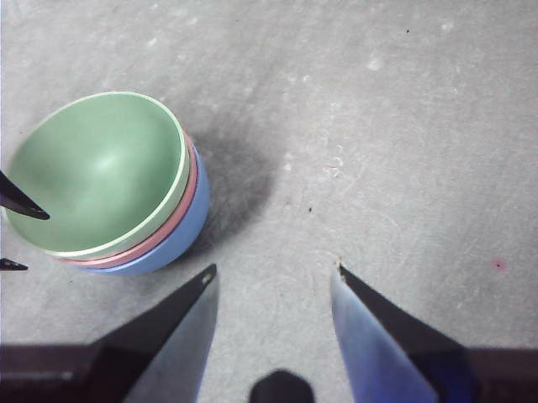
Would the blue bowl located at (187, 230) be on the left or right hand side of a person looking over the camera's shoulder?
left
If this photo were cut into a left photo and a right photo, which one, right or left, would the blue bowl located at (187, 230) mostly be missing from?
right
